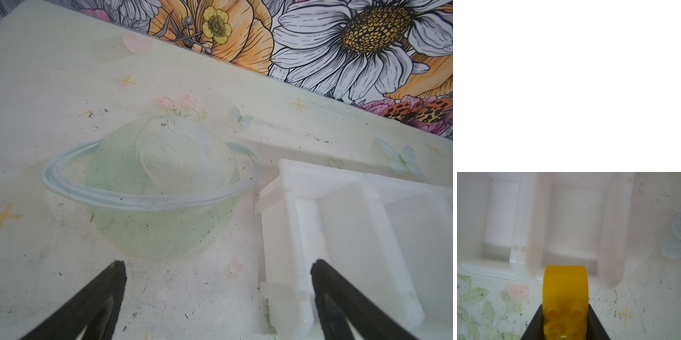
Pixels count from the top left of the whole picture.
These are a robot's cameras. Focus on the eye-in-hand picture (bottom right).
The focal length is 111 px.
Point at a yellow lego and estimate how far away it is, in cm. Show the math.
Pixel: (565, 282)
Opposite edges: (542, 302), (588, 302)
Span in pixels = 588 − 542 = 46 px
Real span ≈ 3.0 cm
Distance from the camera = focal length × real span / span in pixels = 111 × 3.0 / 46 = 7.2 cm
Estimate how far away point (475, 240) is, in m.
0.195
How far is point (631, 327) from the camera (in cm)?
19.4
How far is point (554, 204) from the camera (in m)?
0.201
